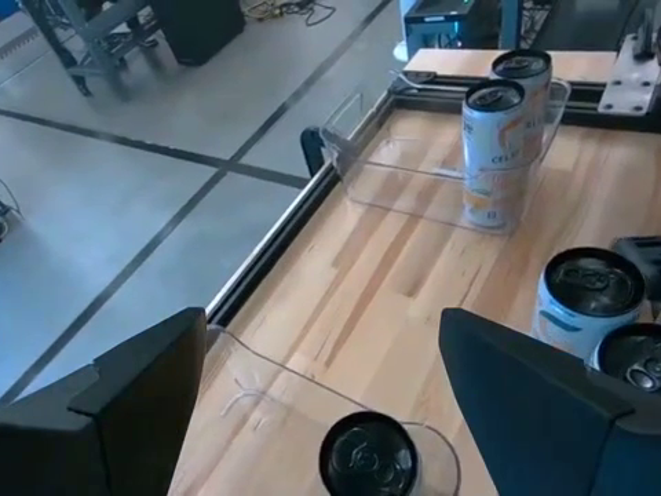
Prompt: Ranking the spot at pixel <193, 474> and the spot at pixel <269, 128> by distance from the camera, which comes out farther?
a: the spot at pixel <269, 128>
b: the spot at pixel <193, 474>
Response: a

Prompt: I'd like to know which is nearer the camera: the spot at pixel <614, 382> or the spot at pixel <260, 217>.
a: the spot at pixel <260, 217>
b: the spot at pixel <614, 382>
Response: b

Prompt: 120 cm — is the spot at pixel <218, 299> closer than that to the camera?
a: No
b: Yes
Response: b

